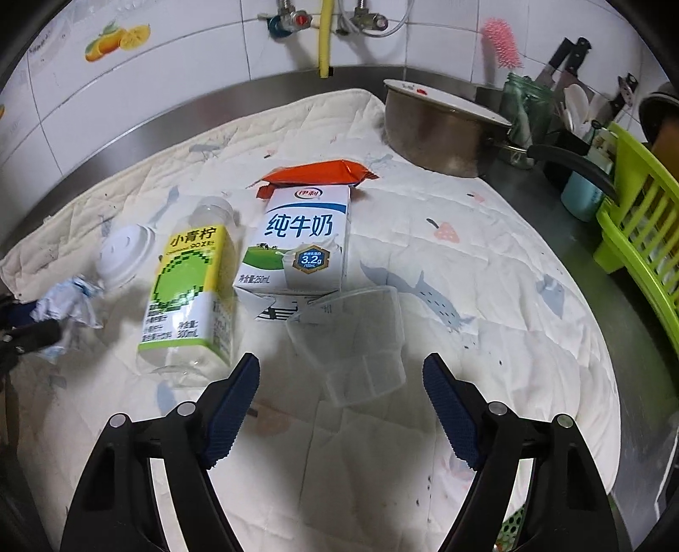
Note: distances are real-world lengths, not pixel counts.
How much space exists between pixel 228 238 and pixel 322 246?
78 millimetres

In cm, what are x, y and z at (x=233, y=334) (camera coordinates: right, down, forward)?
(-7.5, 3.2, 17.3)

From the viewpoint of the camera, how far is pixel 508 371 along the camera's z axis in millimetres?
147

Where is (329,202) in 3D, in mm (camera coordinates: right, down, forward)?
(-7, -65, 189)

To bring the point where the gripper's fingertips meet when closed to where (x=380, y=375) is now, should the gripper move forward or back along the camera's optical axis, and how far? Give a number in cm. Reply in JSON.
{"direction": "forward", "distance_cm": 2.5}

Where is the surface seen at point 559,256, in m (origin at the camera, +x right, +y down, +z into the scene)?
(0.257, -0.038, 0.222)

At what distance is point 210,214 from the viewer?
0.192 m

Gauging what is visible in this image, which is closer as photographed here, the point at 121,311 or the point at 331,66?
the point at 121,311

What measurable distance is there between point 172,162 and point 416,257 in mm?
347

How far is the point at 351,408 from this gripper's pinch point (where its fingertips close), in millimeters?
37

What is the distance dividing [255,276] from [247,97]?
0.316m

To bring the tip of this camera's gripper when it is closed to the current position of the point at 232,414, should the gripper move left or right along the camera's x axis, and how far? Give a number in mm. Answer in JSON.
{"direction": "left", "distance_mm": 40}

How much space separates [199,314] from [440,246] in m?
0.195

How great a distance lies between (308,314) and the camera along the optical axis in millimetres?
165

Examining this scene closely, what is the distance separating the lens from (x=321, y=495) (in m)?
0.112

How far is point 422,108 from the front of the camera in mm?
239

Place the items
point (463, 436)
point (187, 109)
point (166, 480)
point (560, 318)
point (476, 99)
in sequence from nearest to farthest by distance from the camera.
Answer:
point (463, 436), point (166, 480), point (560, 318), point (187, 109), point (476, 99)

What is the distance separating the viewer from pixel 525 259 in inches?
8.17

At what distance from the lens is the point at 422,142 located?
27.7cm

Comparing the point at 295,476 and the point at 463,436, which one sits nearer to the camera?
the point at 463,436

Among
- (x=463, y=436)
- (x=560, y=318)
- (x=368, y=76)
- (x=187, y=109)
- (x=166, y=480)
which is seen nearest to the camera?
(x=463, y=436)

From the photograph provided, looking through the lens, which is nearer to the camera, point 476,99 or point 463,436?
point 463,436

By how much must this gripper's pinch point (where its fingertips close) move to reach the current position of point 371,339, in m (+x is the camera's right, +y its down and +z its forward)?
(0.021, -0.003, 0.039)

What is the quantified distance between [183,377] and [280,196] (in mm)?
153

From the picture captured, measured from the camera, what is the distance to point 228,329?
16.2 centimetres

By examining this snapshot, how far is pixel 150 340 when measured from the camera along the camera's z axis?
12.1cm

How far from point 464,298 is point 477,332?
30 mm
